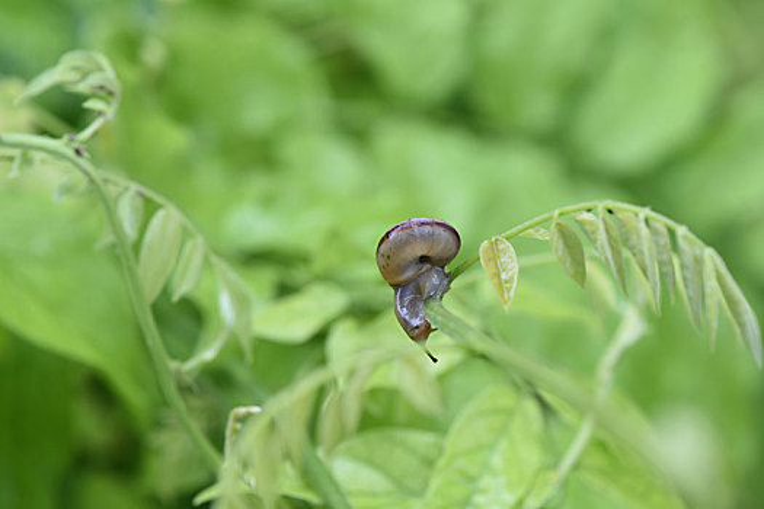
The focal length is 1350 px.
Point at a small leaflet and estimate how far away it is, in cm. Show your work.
Position in the image: (691, 272)
Opposite edges: (686, 227), (699, 329)
Apparent size = √((699 − 686)² + (329 − 227)²) = 103 px
Physical size ≈ 1.4 cm
Depth = focal length × physical size / apparent size = 1350 × 1.4 / 103 = 18.3 cm
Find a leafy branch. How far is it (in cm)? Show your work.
Position in the image: (646, 253)
Opposite edges: (486, 242), (751, 309)
Apparent size = √((751 − 486)² + (309 − 242)²) = 273 px
Physical size ≈ 3.7 cm
Depth = focal length × physical size / apparent size = 1350 × 3.7 / 273 = 18.3 cm
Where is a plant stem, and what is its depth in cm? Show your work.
Position in the image: (569, 211)
Opposite edges: (450, 272), (677, 223)
Apparent size = √((677 − 450)² + (272 − 223)²) = 232 px
Physical size ≈ 3.2 cm
Depth = focal length × physical size / apparent size = 1350 × 3.2 / 232 = 18.6 cm
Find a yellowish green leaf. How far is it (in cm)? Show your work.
Position in the image: (159, 252)
Opposite edges: (149, 301), (168, 208)
Apparent size = √((168 − 149)² + (301 − 208)²) = 95 px
Physical size ≈ 1.4 cm
Depth = focal length × physical size / apparent size = 1350 × 1.4 / 95 = 19.9 cm
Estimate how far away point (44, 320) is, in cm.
25.7
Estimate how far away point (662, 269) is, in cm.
18.5
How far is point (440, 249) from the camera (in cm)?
18.0
